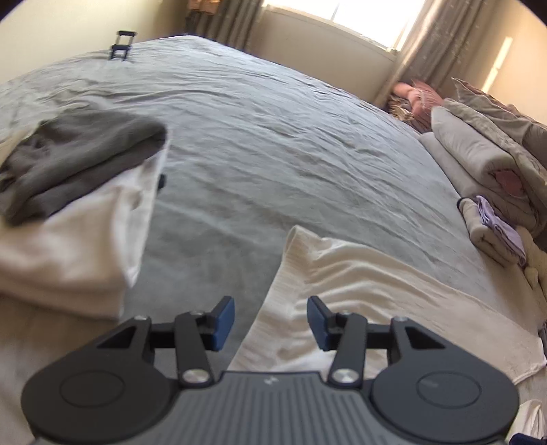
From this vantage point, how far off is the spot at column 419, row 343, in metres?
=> 0.077 m
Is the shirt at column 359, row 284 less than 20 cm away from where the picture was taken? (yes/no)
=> no
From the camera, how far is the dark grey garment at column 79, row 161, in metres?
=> 0.158 m
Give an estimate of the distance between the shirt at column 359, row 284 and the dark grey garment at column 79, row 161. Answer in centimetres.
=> 28.2 cm
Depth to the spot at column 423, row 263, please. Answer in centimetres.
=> 32.1 cm
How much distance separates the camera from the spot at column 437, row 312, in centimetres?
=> 25.8 cm
